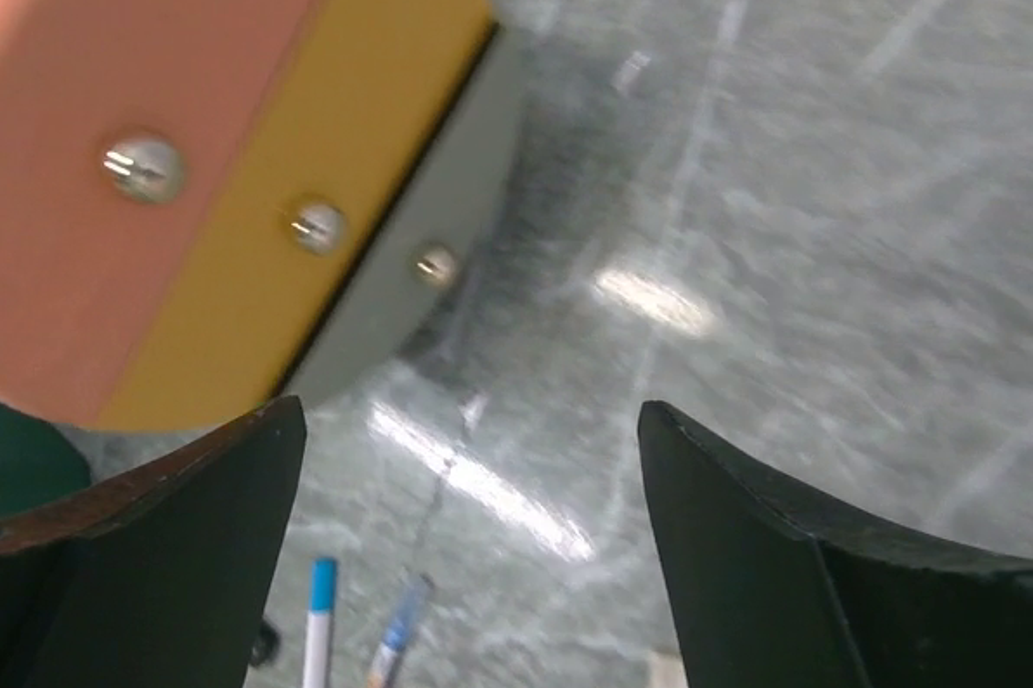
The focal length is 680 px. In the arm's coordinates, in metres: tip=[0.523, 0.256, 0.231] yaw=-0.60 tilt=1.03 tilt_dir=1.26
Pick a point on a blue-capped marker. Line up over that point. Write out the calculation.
Blue-capped marker: at (323, 597)
Where the gripper would land: (669, 402)
Error right in the picture ≈ -0.210 m
Error up in the picture ≈ -0.118 m
Picture right, in the arm's axes = (cos(yaw), sin(yaw)) = (cos(-0.60), sin(-0.60)) = (0.825, -0.565)
Picture up, in the arm's axes = (-sin(yaw), cos(yaw)) = (0.565, 0.825)
Move = error right × picture right + error up × picture up = -0.210 × (0.825, -0.565) + (-0.118) × (0.565, 0.825) = (-0.240, 0.021) m
Goal = tip + move = (0.523, 0.256) + (-0.240, 0.021) = (0.283, 0.277) m
Length of the move = √((-0.240)² + 0.021²) = 0.241 m
Lined up before moving (within 0.02 m)? 0.241 ≥ 0.02, so no
